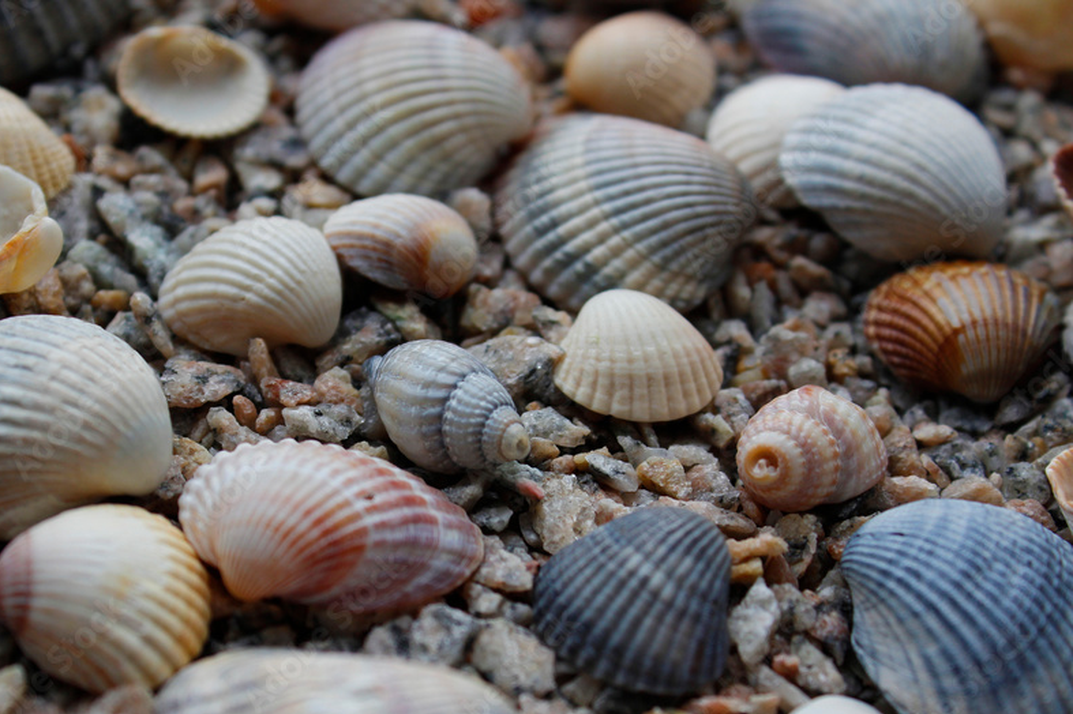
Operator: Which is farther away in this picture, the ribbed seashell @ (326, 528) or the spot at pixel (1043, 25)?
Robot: The spot at pixel (1043, 25)
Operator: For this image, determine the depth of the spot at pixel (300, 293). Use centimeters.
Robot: About 13.2 cm
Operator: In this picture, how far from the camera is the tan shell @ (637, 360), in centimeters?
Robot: About 13.3 cm
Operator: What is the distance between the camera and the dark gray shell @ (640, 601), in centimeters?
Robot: About 11.8 cm
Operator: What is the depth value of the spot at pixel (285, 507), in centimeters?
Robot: About 11.5 cm
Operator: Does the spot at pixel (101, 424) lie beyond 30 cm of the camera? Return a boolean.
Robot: False
